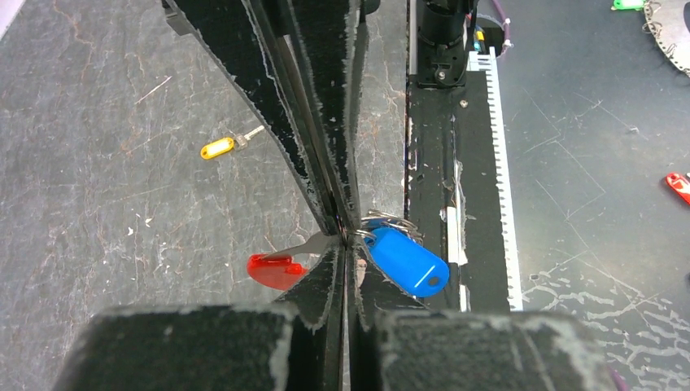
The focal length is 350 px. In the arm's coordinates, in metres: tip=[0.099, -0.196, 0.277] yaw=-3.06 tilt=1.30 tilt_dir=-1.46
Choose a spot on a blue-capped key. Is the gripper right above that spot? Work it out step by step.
Blue-capped key: at (410, 265)
Spot straight below the gripper: (345, 240)
Gap right in the image ≈ 0.027 m
Gap up in the image ≈ -0.008 m
Image right, in the arm's axes = (cos(yaw), sin(yaw)) = (cos(-3.06), sin(-3.06)) = (-0.997, -0.082)
Image up, in the arm's axes = (-sin(yaw), cos(yaw)) = (0.082, -0.997)
Move = gap right · image right + gap up · image up = 0.027 · (-0.997, -0.082) + (-0.008) · (0.082, -0.997) = (-0.028, 0.006) m
Target = tip + move = (0.099, -0.196) + (-0.028, 0.006) = (0.071, -0.190) m
Distance to move = √((-0.028)² + 0.006²) = 0.029 m
Lined up (within 0.02 m)? 0.029 ≥ 0.02, so no
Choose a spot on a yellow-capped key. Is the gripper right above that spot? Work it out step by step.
Yellow-capped key: at (219, 147)
Spot straight below the gripper: (345, 240)
Gap right in the image ≈ -0.202 m
Gap up in the image ≈ 0.217 m
Image right, in the arm's axes = (cos(yaw), sin(yaw)) = (cos(-3.06), sin(-3.06)) = (-0.997, -0.082)
Image up, in the arm's axes = (-sin(yaw), cos(yaw)) = (0.082, -0.997)
Move = gap right · image right + gap up · image up = -0.202 · (-0.997, -0.082) + 0.217 · (0.082, -0.997) = (0.219, -0.200) m
Target = tip + move = (0.099, -0.196) + (0.219, -0.200) = (0.318, -0.396) m
Distance to move = √(0.219² + (-0.200)²) = 0.297 m
Lined up (within 0.02 m)? 0.297 ≥ 0.02, so no
